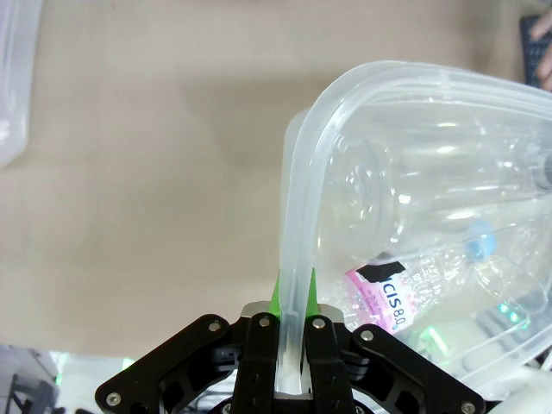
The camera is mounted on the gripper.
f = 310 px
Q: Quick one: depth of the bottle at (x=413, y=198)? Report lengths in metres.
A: 0.228 metres
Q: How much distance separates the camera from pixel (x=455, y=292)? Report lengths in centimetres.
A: 26.2 centimetres
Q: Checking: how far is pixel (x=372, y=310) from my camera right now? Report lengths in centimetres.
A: 19.7 centimetres
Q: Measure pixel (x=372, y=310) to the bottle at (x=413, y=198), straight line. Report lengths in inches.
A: 3.6 inches
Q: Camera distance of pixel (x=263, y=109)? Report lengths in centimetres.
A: 30.6 centimetres
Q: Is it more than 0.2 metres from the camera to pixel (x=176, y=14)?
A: Yep
